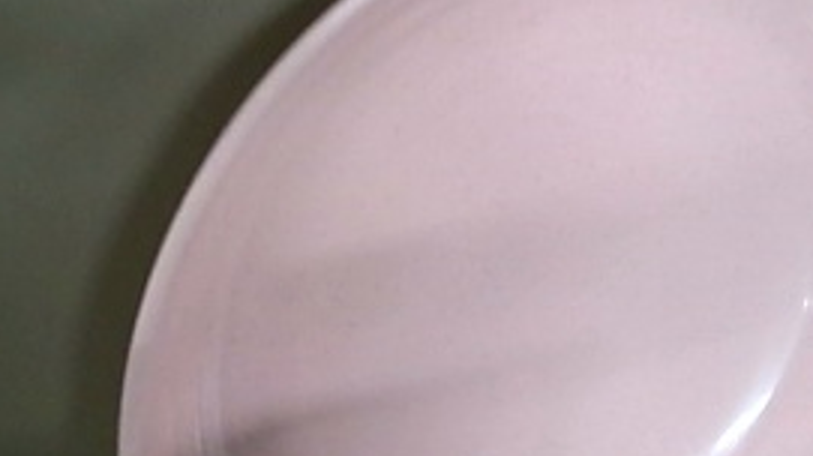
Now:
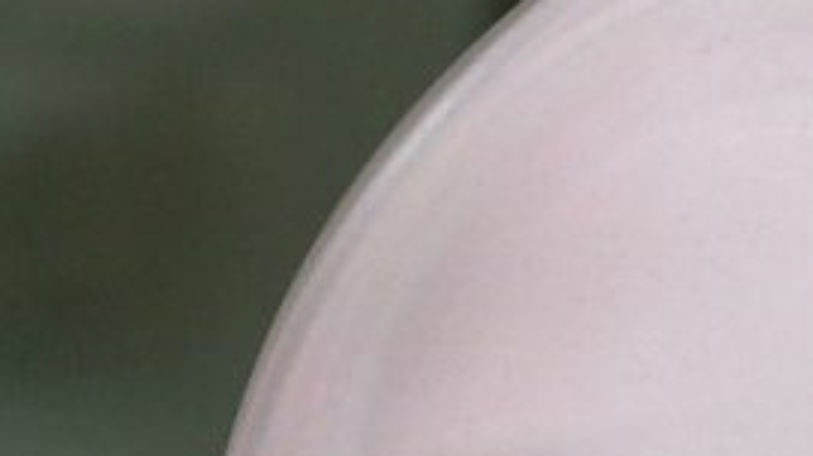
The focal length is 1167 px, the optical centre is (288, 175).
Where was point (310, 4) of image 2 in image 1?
out of view
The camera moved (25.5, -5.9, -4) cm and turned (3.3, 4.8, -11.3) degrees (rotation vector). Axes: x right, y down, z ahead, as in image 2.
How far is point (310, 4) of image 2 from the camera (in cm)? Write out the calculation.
In image 1: out of view, so can't triangulate
Estimated depth ≈ 30.7 cm
